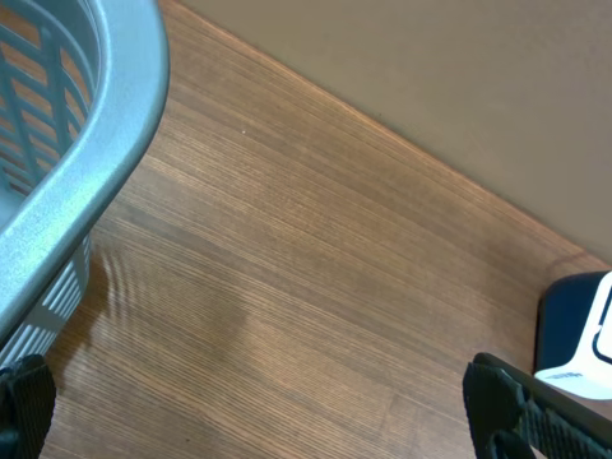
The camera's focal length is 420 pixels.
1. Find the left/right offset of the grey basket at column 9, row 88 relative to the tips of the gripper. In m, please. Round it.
Maybe 0.13 m left.
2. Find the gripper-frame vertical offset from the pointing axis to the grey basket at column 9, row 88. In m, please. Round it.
Go 0.05 m up.
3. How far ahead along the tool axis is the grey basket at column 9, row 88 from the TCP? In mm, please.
Close to 148 mm.
